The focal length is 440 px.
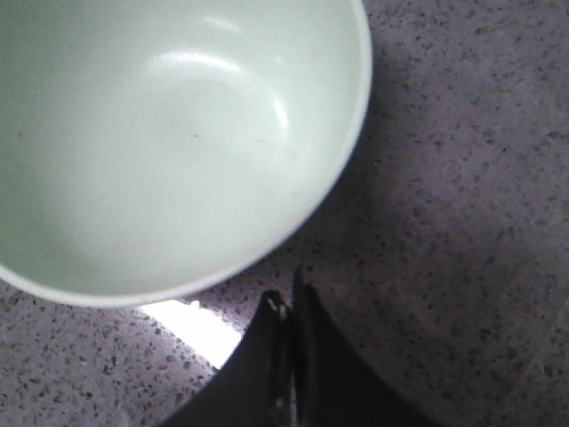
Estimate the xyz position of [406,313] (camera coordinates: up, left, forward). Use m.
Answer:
(-0.039, -0.044, 0.154)

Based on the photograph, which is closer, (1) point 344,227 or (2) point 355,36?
(2) point 355,36

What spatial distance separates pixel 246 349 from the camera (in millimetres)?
84

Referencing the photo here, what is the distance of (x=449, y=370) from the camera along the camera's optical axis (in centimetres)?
14.8

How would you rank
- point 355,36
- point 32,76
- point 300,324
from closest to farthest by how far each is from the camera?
point 300,324 < point 355,36 < point 32,76

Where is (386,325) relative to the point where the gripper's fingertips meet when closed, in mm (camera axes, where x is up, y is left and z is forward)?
(-11, -34, 37)

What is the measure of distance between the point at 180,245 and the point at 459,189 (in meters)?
0.105

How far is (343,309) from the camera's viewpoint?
15.6 centimetres

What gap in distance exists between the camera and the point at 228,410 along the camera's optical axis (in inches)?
2.55

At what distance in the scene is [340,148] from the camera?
0.353 ft

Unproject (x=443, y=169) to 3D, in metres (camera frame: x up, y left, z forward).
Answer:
(0.013, -0.061, 0.166)

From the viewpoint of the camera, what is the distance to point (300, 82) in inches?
6.18

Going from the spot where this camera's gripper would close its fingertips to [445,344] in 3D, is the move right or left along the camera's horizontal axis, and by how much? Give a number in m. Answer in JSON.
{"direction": "right", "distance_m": 0.053}

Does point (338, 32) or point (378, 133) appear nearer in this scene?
point (338, 32)

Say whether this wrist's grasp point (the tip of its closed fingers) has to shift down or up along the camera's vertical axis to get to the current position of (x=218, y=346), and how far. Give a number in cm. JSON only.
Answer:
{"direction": "down", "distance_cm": 1.9}

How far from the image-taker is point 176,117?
0.581 feet

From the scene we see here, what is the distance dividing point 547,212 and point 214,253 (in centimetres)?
12.0

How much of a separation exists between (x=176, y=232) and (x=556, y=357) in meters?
0.137

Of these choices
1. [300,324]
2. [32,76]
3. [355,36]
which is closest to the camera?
[300,324]

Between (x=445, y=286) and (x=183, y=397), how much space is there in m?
0.100

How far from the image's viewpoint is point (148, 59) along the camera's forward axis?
0.586ft

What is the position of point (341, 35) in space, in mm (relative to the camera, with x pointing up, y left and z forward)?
(48, -17, 126)

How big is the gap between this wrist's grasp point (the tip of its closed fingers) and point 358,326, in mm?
46

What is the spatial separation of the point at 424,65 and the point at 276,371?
14.5 cm

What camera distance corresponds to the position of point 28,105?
0.155m

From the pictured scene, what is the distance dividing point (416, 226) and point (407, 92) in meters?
0.055

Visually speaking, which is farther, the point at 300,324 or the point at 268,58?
the point at 268,58
